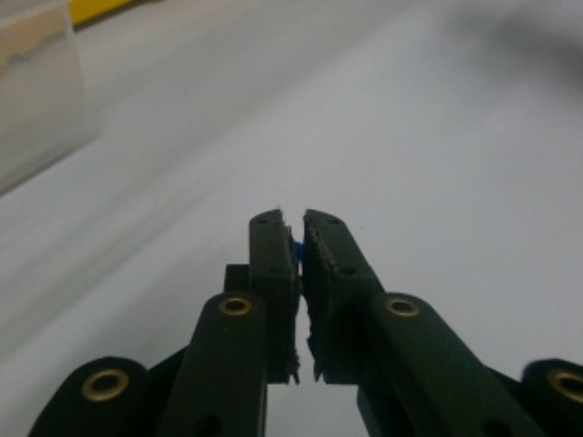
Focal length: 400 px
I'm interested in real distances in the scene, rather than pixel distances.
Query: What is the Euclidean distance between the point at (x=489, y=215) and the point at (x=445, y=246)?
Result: Approximately 4.0 cm.
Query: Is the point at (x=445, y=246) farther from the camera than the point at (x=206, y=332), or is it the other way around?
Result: The point at (x=445, y=246).
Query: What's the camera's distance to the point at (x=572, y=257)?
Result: Approximately 23.0 cm.
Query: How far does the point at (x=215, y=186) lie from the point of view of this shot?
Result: Approximately 20.0 cm.
